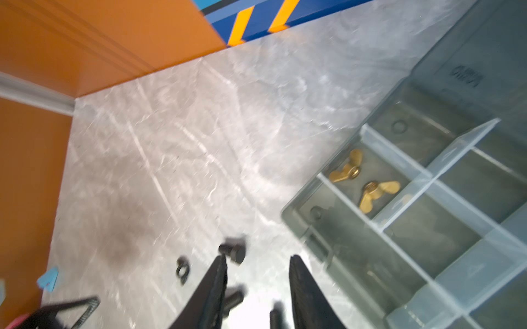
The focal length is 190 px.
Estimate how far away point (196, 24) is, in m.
0.313
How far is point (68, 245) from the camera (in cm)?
49.5
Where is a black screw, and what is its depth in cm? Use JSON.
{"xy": [235, 251], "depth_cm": 26.5}
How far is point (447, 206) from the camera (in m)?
0.183
